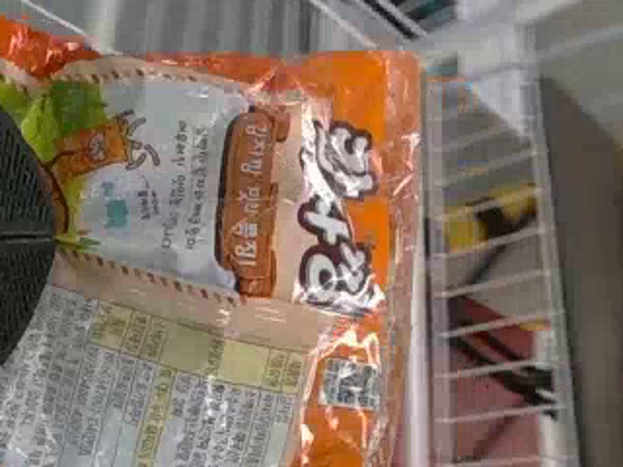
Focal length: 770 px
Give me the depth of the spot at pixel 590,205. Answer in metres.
1.322 metres
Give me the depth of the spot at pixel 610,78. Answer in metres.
1.779 metres
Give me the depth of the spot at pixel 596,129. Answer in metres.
1.456 metres
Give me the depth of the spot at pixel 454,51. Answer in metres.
0.554 metres
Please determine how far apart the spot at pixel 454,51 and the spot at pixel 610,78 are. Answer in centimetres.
137.9 centimetres
